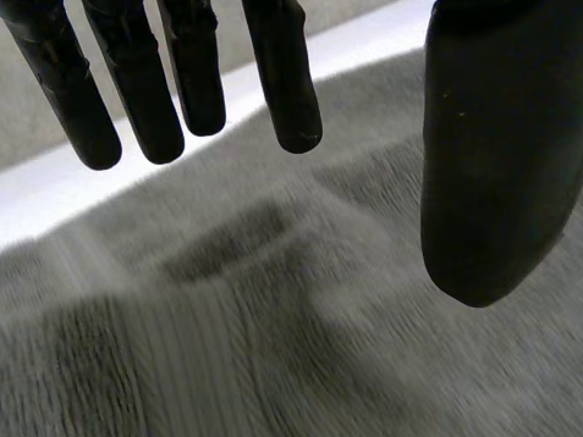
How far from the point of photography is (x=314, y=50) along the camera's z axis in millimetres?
672

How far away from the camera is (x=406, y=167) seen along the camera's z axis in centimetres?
22.1

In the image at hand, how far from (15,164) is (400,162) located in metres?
0.532

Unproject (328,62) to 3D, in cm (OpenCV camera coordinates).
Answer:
(4.6, -19.7, 60.9)

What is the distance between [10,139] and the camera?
1.865ft

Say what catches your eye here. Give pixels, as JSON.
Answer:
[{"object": "towel", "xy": [245, 391]}]

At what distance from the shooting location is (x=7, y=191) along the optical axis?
1.647ft

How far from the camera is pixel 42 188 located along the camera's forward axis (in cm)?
48.1

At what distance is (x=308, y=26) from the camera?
0.732 meters

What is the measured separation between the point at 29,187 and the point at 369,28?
508 millimetres

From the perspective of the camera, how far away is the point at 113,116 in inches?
24.58

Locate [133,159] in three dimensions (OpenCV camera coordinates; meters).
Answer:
(-0.161, -0.060, 0.482)

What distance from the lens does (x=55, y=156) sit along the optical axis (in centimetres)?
56.1
